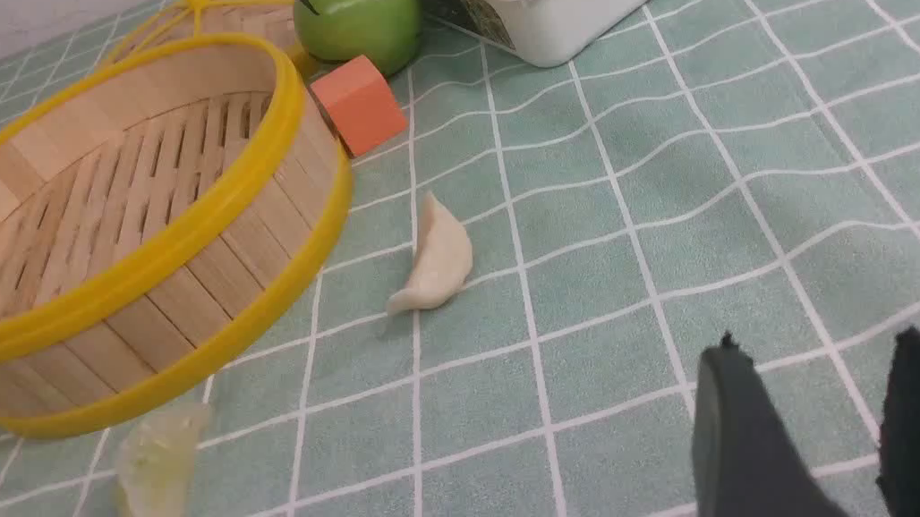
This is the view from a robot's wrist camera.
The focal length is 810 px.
The width across the orange cube works out to 3.6 cm.
The range from the camera to the orange cube is 42.7 cm.
